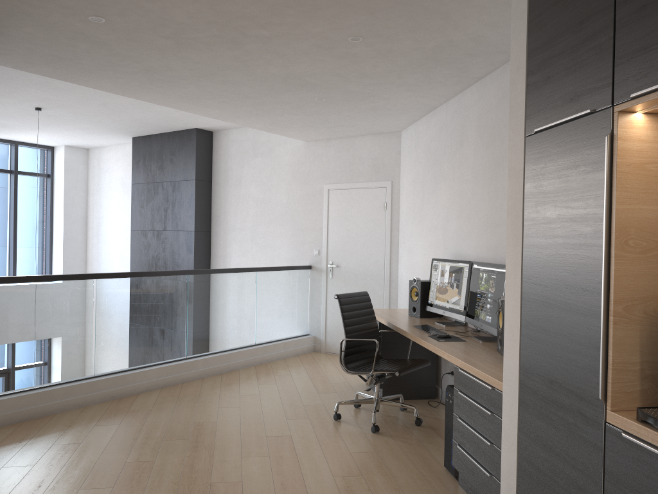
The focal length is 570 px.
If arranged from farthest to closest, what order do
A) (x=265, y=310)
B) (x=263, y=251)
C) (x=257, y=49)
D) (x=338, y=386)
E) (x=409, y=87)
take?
(x=263, y=251) → (x=265, y=310) → (x=338, y=386) → (x=409, y=87) → (x=257, y=49)

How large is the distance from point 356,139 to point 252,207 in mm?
1885

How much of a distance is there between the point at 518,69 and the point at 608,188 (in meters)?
0.90

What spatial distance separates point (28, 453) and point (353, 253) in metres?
4.17

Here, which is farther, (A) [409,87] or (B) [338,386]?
(B) [338,386]

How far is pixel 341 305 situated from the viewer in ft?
14.8

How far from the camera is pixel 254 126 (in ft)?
21.2

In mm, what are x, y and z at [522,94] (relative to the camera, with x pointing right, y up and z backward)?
(878, 694, -2591)

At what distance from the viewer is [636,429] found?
1827 mm

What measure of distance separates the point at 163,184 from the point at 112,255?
2097 mm

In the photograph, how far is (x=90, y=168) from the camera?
33.7 ft

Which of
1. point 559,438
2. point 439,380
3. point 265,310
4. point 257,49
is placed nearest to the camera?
point 559,438

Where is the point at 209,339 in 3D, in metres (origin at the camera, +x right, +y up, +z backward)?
(-1.26, -0.97, -5.97)

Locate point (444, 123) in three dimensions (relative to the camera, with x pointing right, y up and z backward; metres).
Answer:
(1.06, 1.13, -5.21)

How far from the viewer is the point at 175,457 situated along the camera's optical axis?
3.67 m

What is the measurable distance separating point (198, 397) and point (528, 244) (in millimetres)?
3558

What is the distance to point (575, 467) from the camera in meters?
2.14

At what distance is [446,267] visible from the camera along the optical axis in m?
4.73

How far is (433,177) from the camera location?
549 centimetres

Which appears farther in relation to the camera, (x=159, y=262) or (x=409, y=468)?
(x=159, y=262)

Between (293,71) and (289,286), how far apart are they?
10.7 feet

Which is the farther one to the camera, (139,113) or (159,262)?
(159,262)

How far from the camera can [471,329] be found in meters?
4.47
